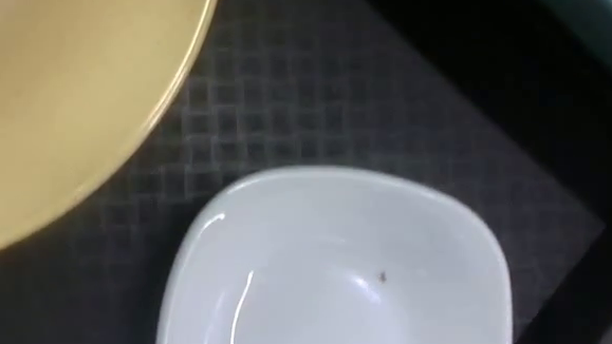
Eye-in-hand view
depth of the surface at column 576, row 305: 38cm.
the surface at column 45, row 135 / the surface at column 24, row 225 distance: 4cm.
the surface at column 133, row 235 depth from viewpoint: 35cm.
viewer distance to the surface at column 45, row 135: 29cm.
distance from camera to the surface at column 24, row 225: 26cm.
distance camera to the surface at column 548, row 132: 39cm.
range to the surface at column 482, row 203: 39cm.
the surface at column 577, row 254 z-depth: 39cm.
